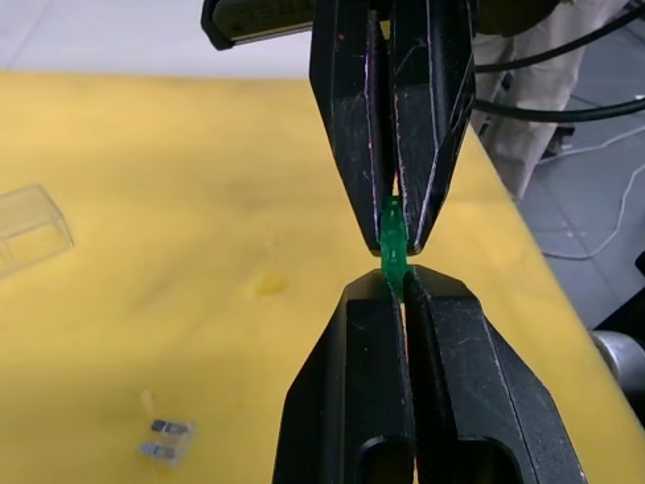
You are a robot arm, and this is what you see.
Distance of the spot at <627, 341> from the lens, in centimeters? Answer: It's 42.2 centimeters away.
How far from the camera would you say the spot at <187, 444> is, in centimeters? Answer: Looks like 21.3 centimeters.
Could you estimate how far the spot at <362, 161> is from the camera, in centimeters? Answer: It's roughly 9.5 centimeters from the lens.
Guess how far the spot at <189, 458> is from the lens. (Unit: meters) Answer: Depth: 0.210 meters.
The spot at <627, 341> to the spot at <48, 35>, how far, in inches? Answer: I'd say 23.4 inches.
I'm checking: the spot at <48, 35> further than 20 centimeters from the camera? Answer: Yes.
